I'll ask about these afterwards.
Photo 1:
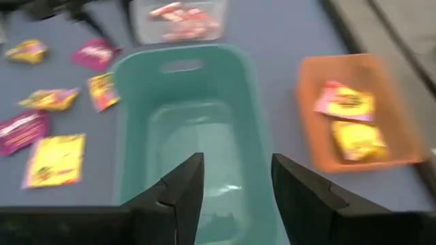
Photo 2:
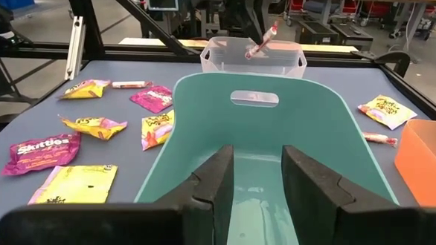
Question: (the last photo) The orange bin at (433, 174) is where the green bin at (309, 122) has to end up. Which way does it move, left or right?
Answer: right

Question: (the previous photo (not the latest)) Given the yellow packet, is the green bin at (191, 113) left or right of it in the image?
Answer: left

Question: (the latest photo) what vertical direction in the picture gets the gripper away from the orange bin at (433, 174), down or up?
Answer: up

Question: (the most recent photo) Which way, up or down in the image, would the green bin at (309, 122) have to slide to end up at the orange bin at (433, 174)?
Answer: down

